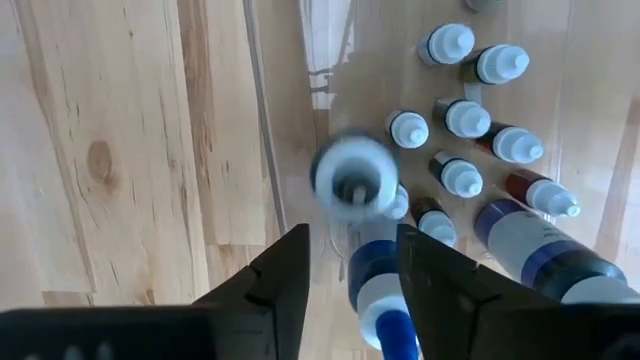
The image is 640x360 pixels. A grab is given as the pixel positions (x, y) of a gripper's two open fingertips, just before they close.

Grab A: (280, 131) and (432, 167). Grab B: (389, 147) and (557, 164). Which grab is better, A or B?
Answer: A

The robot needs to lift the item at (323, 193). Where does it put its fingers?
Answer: [[292, 174], [412, 154]]

